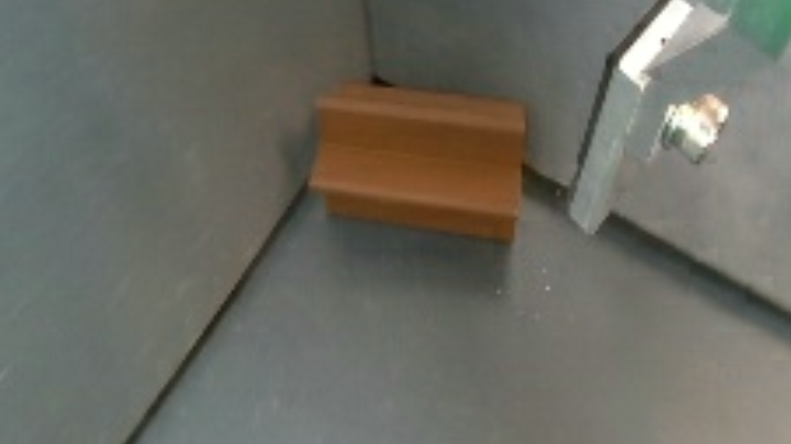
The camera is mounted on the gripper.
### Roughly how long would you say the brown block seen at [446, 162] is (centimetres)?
9.7

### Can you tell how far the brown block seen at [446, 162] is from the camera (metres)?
0.266

